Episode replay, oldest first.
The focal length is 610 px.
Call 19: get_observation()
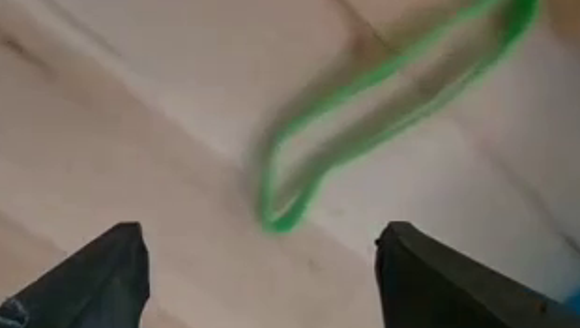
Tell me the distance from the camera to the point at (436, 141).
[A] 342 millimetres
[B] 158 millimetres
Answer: [B]
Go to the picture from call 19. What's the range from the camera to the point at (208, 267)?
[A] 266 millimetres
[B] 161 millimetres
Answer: [B]
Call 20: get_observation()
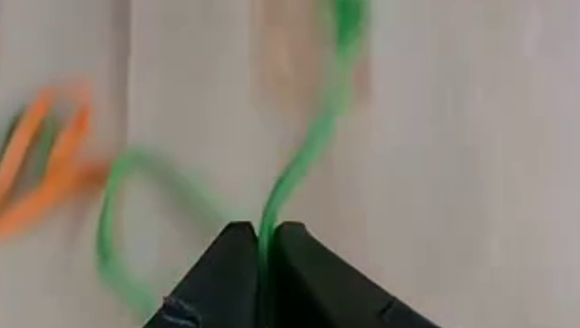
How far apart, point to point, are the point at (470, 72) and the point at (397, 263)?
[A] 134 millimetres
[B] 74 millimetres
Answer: [B]
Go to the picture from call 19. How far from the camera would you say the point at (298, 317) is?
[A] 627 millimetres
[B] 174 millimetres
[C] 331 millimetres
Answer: [B]
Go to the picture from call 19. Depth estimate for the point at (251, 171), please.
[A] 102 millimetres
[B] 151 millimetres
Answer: [B]
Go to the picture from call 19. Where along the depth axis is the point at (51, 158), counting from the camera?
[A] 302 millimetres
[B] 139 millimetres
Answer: [B]
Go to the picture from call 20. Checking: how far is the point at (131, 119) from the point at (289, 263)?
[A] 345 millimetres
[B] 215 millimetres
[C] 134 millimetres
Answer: [C]
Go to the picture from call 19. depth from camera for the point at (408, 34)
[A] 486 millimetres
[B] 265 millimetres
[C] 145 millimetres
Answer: [C]
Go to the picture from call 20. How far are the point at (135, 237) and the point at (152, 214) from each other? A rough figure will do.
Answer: 9 millimetres
